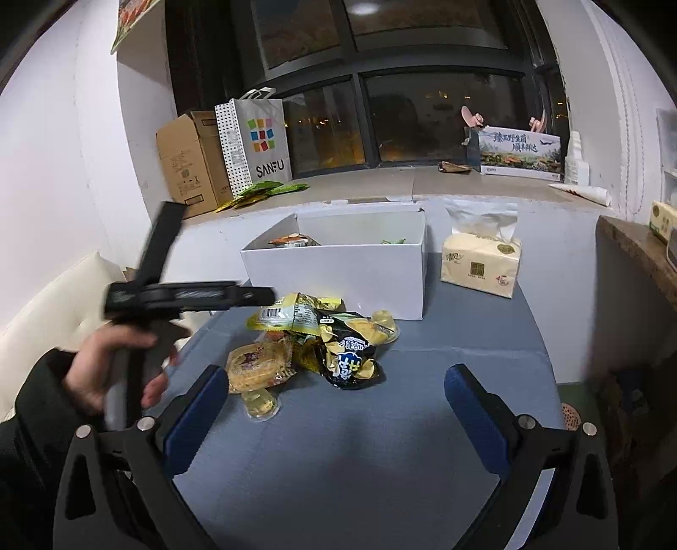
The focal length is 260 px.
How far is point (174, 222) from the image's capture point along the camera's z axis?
0.19 meters

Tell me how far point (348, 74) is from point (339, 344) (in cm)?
102.9

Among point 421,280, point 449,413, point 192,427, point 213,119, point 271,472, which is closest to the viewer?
point 192,427

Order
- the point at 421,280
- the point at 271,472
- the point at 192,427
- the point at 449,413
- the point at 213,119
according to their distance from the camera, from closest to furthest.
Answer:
the point at 192,427 → the point at 271,472 → the point at 449,413 → the point at 421,280 → the point at 213,119

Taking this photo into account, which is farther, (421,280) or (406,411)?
(421,280)

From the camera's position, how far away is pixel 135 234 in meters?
0.86

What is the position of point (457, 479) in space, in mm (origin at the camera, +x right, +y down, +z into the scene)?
(111, 168, 170)

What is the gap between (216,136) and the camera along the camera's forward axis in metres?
0.76

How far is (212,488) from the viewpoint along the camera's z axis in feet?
0.64

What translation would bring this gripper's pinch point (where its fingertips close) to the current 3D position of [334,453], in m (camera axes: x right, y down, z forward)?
(-0.001, 0.122, 0.094)

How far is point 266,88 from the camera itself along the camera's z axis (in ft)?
2.31

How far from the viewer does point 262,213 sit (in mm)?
624

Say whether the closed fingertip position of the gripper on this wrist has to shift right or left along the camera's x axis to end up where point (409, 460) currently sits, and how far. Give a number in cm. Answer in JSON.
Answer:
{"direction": "right", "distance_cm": 7.0}

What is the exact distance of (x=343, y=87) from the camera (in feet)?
2.69

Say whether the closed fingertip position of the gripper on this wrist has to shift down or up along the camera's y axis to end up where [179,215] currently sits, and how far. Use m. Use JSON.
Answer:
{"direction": "up", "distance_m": 0.106}

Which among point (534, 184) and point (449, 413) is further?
point (534, 184)

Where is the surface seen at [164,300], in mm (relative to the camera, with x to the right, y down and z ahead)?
(-131, 5, 171)

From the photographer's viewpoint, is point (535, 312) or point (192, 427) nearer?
point (192, 427)

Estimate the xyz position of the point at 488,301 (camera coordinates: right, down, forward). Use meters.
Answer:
(0.246, 0.014, 0.364)

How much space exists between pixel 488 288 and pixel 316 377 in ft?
0.99

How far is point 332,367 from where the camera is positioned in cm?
28.3

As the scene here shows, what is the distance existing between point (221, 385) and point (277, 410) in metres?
0.21

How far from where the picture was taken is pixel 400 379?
0.941 ft

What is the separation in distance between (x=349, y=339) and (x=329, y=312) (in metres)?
0.05

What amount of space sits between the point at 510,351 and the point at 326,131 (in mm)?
1059

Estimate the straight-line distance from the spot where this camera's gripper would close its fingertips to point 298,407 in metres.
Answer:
0.18

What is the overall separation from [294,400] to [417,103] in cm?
105.5
